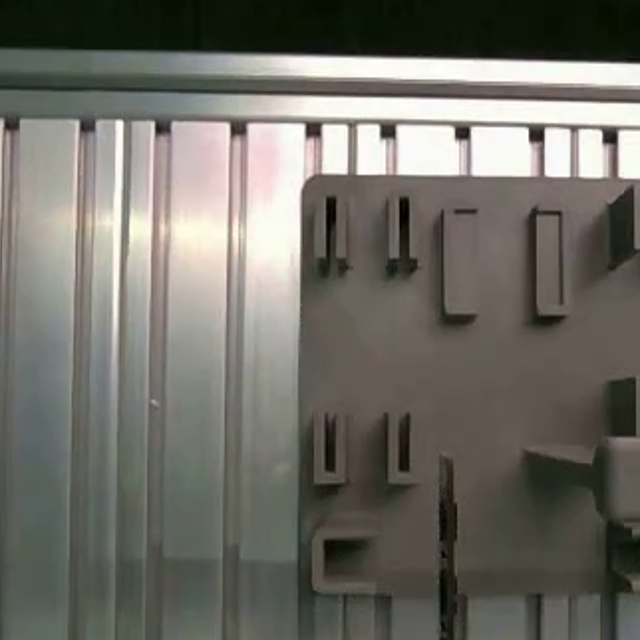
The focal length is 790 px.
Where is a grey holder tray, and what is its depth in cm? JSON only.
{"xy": [501, 324], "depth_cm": 40.8}
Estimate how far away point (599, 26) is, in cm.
123.5
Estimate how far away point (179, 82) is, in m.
0.41
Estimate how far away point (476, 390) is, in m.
0.41
